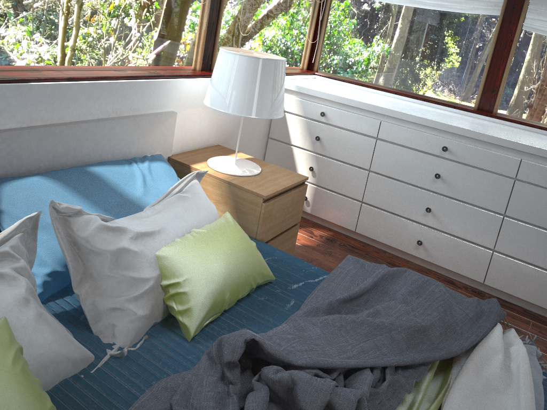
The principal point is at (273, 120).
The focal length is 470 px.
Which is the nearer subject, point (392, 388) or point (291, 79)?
point (392, 388)

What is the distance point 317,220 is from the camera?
315 centimetres

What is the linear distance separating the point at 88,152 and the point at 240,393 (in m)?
1.18

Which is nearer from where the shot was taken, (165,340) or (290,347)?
(290,347)

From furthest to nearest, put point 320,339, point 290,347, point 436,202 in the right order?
point 436,202 → point 320,339 → point 290,347

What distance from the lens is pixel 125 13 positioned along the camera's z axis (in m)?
2.12

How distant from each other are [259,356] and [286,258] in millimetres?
836

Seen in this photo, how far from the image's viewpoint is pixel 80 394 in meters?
1.16

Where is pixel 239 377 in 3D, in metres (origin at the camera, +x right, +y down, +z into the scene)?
(-0.08, 0.62, 1.12)

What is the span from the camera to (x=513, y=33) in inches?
120

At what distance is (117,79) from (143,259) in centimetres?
88

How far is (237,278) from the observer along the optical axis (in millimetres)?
1567

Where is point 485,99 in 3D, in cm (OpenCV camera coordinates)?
(144, -15, 317)

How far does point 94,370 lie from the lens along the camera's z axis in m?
1.24

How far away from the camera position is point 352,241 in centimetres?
298

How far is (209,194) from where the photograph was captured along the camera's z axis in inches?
88.2

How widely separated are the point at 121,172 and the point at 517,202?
202 centimetres

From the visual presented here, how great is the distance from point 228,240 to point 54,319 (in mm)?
592

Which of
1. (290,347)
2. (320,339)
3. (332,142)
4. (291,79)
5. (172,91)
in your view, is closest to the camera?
(290,347)

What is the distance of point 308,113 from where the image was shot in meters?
3.07

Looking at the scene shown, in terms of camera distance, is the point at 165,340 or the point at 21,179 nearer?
the point at 165,340

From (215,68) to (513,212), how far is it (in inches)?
68.9

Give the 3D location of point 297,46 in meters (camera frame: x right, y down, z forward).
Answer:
(0.19, -0.57, 3.59)
